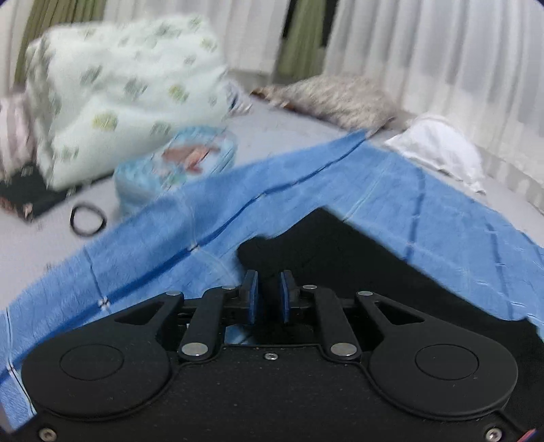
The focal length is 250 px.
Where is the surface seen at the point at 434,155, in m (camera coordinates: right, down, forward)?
(0.603, -0.216, 0.793)

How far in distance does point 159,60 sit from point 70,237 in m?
0.373

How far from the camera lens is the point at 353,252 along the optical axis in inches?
10.89

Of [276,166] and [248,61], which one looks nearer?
[276,166]

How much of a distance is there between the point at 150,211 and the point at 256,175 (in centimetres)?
17.4

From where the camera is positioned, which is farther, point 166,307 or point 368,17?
point 368,17

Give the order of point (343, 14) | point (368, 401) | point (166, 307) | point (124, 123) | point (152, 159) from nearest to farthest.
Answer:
1. point (368, 401)
2. point (166, 307)
3. point (152, 159)
4. point (124, 123)
5. point (343, 14)

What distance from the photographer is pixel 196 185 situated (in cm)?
26.7

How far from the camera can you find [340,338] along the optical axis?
0.204 ft

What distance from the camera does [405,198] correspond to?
45.6 centimetres

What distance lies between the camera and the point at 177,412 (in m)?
0.036

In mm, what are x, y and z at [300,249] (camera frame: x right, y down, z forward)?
(29, 38, 267)

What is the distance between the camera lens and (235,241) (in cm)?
26.3

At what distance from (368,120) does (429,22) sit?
0.932 metres

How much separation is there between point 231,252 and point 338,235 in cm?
12.9

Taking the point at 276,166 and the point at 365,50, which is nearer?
the point at 276,166

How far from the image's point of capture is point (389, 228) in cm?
35.9

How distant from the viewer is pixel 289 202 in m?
0.360

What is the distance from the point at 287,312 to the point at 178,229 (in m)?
0.170

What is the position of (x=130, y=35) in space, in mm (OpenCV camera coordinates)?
(-305, -380, 383)

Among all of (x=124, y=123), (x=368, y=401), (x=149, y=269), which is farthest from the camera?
(x=124, y=123)

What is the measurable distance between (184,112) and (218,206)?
0.264 metres

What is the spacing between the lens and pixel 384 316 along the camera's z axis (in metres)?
0.073
